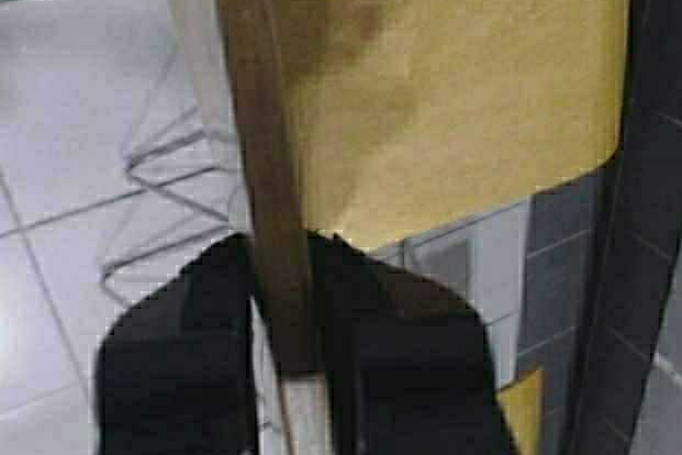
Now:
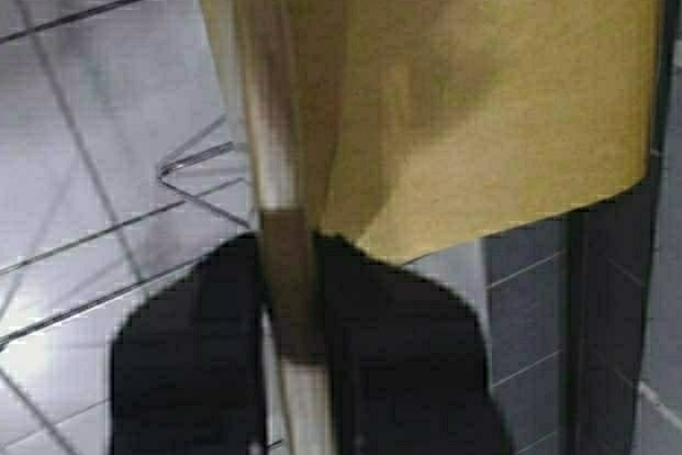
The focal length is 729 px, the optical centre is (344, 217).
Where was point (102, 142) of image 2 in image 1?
[187, 92]
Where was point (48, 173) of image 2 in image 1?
[134, 117]
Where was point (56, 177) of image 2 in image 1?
[140, 122]
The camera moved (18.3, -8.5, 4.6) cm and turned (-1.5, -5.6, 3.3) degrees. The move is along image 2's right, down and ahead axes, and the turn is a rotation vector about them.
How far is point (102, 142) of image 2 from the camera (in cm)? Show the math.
In image 1: (187, 92)
Lens distortion: small
Without the rotation = (187, 92) rotated by (1.5, 5.6, -3.3) degrees = (252, 82)
Parallax in x = 252 − 102 = 150 px
Pixels from centre = 252 − 344 = -92 px
Depth = (focal length × move right − pixels from centre × move ahead) ÷ parallax = (729 × 18.3 − (-92) × 4.6) ÷ 150 = (13340.7 − (-423.2)) ÷ 150 = 13763.9 ÷ 150 = 91.8 cm
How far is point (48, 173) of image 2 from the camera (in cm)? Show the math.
In image 1: (134, 117)
Lens distortion: small
Without the rotation = (134, 117) rotated by (1.5, 5.6, -3.3) degrees = (203, 110)
Parallax in x = 203 − 48 = 155 px
Pixels from centre = 203 − 344 = -141 px
Depth = (focal length × move right − pixels from centre × move ahead) ÷ parallax = (729 × 18.3 − (-141) × 4.6) ÷ 155 = (13340.7 − (-648.6)) ÷ 155 = 13989.3 ÷ 155 = 90.3 cm
